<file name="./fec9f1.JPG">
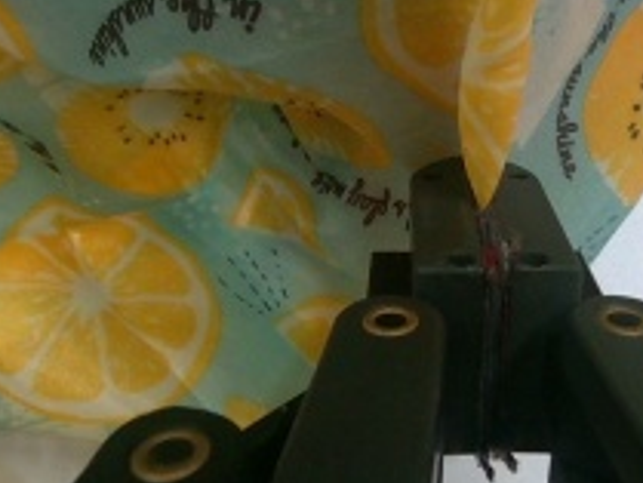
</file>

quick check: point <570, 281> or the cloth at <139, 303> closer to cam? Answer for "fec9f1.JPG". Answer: point <570, 281>
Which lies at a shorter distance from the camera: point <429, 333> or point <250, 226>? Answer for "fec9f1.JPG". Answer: point <429, 333>
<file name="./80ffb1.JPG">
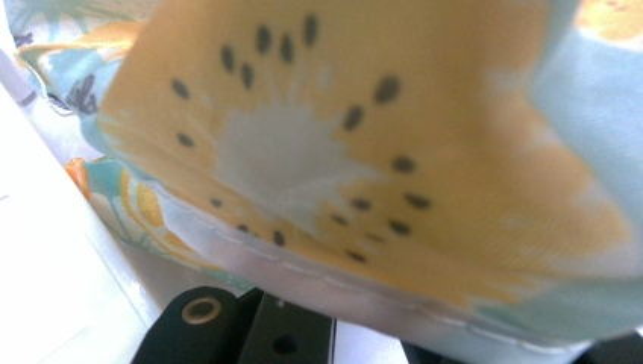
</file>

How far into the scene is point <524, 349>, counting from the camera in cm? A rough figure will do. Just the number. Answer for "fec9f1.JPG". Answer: 8
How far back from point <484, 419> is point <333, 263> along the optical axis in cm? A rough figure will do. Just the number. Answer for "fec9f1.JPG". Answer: 6
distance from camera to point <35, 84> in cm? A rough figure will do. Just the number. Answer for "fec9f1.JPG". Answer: 15
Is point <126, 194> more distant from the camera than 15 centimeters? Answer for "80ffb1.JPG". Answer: No.
